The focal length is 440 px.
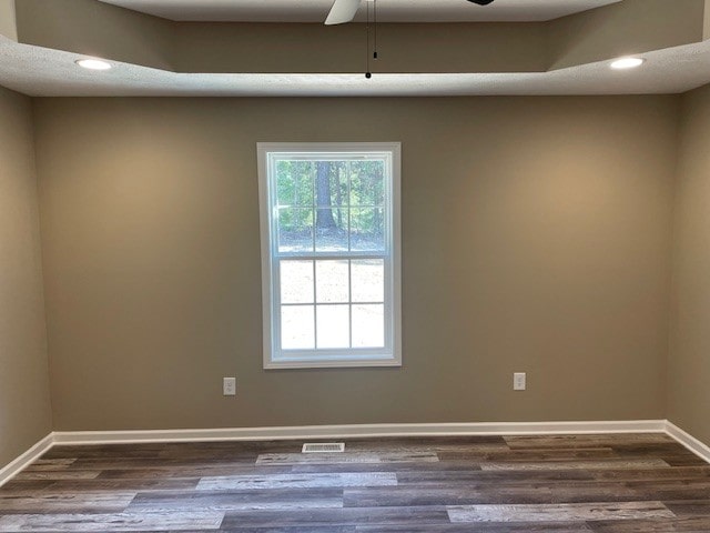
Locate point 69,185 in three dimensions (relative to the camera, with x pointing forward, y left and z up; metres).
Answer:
(2.92, 1.91, 0.54)

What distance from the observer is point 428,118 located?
296 cm

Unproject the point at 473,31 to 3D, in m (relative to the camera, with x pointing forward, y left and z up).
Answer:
(2.49, -0.67, 1.34)

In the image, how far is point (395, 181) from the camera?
9.79 feet

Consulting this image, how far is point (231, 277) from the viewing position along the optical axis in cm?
302

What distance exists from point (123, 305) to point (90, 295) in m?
0.23

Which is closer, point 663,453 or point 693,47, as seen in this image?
point 693,47

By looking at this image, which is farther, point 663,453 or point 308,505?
point 663,453

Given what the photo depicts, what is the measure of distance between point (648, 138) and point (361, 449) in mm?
2889

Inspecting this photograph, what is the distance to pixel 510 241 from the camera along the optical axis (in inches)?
119

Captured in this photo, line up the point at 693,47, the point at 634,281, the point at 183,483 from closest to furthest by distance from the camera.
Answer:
the point at 693,47, the point at 183,483, the point at 634,281

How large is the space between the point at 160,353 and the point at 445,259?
210 centimetres

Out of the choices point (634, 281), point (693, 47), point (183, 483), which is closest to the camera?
point (693, 47)

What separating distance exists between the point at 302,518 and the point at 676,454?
2.45 metres

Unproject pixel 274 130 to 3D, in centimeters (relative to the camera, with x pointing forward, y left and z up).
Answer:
(294, 54, 92)

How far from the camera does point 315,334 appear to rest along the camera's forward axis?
10.4ft

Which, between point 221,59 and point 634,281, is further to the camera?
point 634,281

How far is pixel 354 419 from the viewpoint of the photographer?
312 centimetres

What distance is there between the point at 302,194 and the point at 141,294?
1304mm

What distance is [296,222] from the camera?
3100 millimetres

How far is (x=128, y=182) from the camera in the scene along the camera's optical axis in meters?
2.93

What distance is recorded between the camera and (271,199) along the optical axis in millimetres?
3039

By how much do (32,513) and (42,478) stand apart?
1.20 feet
